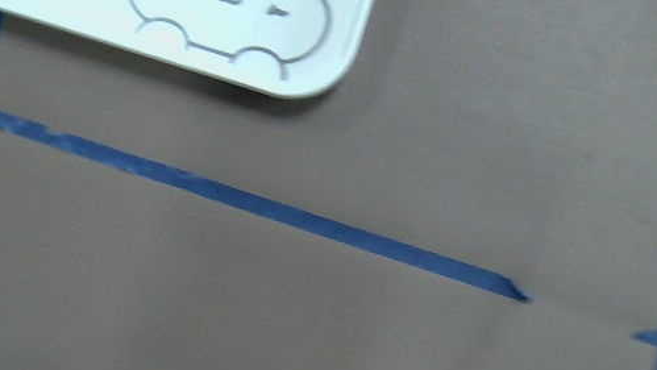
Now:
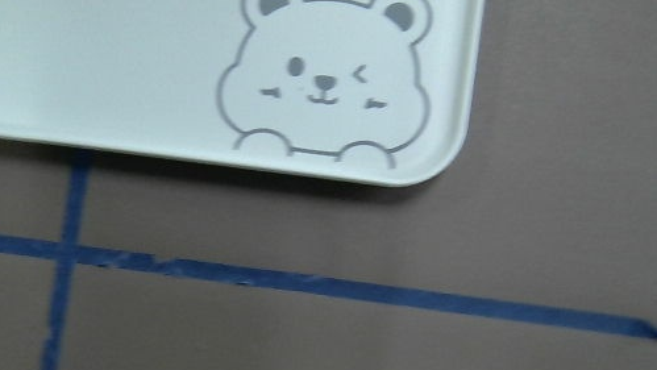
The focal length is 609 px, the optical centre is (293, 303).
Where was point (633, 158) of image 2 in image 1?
[528, 110]
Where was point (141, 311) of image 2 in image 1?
[26, 179]
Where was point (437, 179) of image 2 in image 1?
[325, 99]
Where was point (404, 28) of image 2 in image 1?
out of view
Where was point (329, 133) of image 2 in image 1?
[228, 34]
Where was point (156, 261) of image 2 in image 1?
[48, 133]
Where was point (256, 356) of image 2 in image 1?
[124, 241]
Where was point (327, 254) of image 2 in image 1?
[207, 155]
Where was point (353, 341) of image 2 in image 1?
[217, 244]
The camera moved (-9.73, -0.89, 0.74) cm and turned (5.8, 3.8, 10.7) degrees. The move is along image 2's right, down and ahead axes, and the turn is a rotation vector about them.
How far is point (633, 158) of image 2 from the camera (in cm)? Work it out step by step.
Same point in image 1: (528, 110)
Lens distortion: small
Without the rotation = (528, 110) rotated by (-5.8, -3.8, -10.7) degrees = (445, 145)
Shift in x = 445 − 633 = -188 px
Pixels from centre = 445 − 293 = 152 px
Depth = (focal length × move right − pixels from centre × move ahead) / shift = (609 × (-9.73) − 152 × 0.74) / (-188) = (-5925.57 − 112.48) / (-188) = -6038.05 / (-188) = 32.1 cm
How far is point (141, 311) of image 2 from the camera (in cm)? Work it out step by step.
Same point in image 1: (26, 179)
Lens distortion: small
Without the rotation = (26, 179) rotated by (-5.8, -3.8, -10.7) degrees = (-33, 295)
Shift in x = -33 − 141 = -174 px
Pixels from centre = -33 − 293 = -326 px
Depth = (focal length × move right − pixels from centre × move ahead) / shift = (609 × (-9.73) − (-326) × 0.74) / (-174) = (-5925.57 − (-241.24)) / (-174) = -5684.33 / (-174) = 32.7 cm
